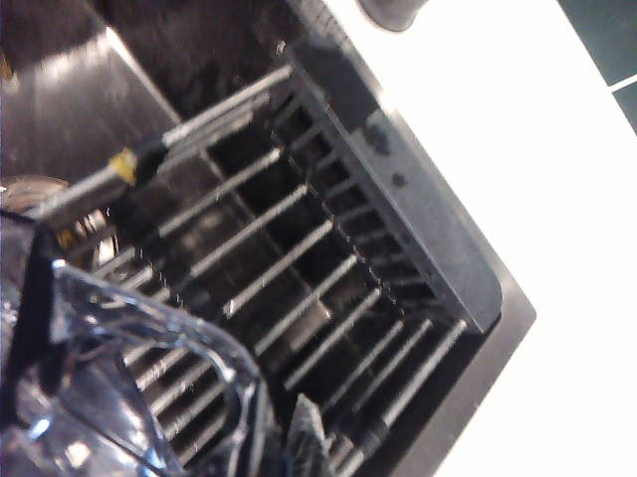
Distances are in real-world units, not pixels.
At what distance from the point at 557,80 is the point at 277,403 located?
294mm

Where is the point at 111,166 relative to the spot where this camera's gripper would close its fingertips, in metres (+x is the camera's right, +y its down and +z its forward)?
(-0.088, -0.070, 0.112)

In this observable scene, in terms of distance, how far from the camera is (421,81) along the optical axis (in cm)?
31.0

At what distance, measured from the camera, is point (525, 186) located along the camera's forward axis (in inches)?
13.47

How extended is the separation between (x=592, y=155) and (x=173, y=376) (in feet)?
1.083

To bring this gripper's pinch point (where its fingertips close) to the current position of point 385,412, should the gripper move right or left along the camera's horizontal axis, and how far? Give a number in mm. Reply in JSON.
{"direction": "right", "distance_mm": 43}

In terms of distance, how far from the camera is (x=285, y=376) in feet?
0.983

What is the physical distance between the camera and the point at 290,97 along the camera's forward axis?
0.274 m

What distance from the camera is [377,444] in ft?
0.806

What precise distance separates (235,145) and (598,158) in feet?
0.917

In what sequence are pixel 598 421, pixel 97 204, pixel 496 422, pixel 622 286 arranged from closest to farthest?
pixel 97 204, pixel 496 422, pixel 598 421, pixel 622 286

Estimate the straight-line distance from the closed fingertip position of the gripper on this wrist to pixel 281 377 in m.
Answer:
0.210

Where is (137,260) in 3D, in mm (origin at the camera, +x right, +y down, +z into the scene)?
(-111, 14, 271)

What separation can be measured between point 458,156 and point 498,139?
4.6 cm

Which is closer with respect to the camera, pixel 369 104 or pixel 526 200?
pixel 369 104

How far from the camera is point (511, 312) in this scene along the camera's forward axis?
30.2cm

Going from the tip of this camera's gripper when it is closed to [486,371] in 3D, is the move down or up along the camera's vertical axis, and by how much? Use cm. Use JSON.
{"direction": "down", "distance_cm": 4.6}

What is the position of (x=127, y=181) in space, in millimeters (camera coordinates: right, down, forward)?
(-91, -26, 211)

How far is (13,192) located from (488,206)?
35.9 centimetres

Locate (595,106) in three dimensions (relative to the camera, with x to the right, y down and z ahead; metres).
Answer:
(0.189, -0.091, 0.316)

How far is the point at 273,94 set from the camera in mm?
283

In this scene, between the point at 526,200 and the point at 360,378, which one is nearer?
the point at 360,378

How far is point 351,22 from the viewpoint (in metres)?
0.288

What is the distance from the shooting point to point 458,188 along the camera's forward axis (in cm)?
30.9

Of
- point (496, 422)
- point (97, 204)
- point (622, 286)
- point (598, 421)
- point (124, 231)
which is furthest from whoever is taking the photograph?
point (622, 286)
